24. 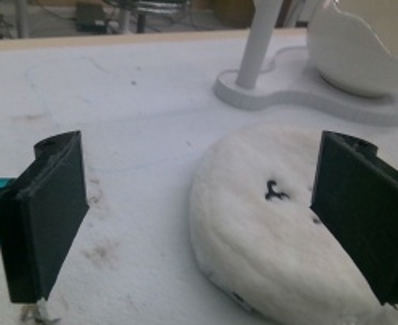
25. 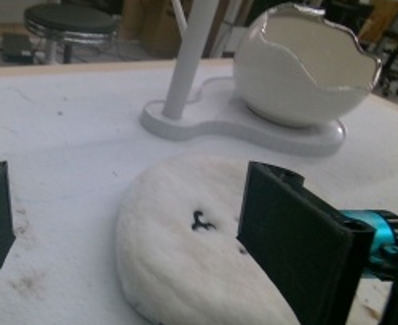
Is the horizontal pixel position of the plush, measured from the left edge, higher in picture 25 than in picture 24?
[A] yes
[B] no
B
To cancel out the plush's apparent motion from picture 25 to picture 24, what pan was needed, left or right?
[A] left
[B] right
B
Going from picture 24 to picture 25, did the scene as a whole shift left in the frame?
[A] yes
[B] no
A
